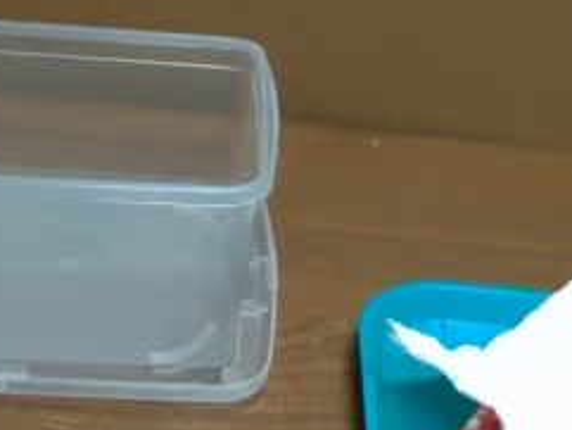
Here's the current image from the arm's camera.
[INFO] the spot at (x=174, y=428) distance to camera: 32.1 centimeters
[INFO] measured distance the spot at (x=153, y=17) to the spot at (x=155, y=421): 37.0 centimeters
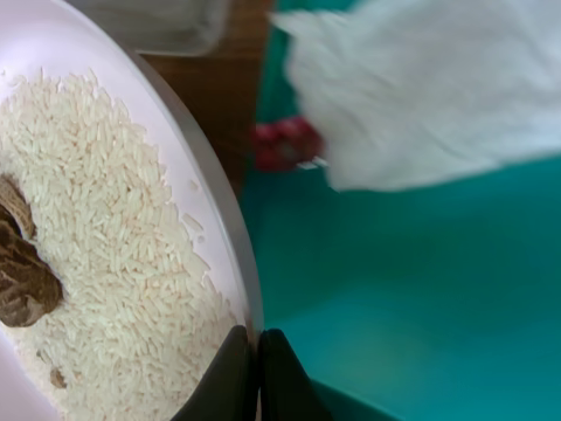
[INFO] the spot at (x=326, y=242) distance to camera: 25.0 centimeters
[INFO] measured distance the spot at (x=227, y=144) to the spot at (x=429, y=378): 20.1 centimeters
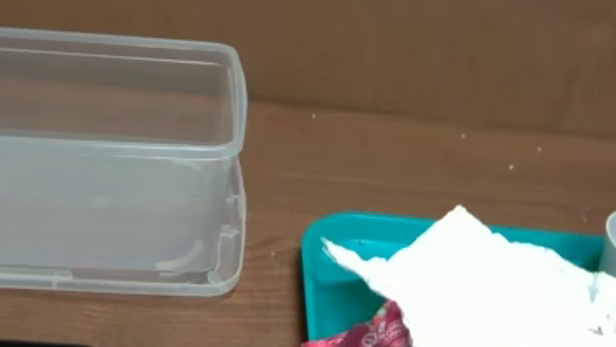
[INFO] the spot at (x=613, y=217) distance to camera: 39.5 centimeters
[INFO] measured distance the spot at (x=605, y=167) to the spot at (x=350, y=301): 37.7 centimeters
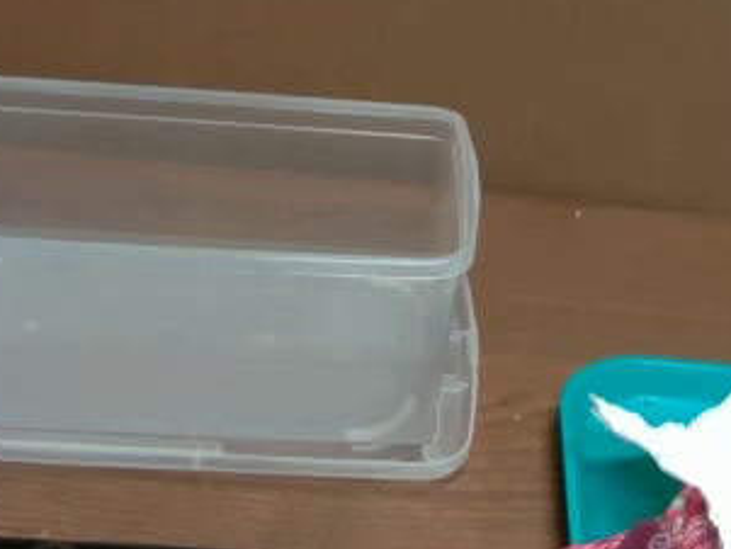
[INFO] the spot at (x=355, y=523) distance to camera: 31.5 centimeters
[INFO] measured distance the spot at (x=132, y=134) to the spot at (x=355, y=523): 26.6 centimeters
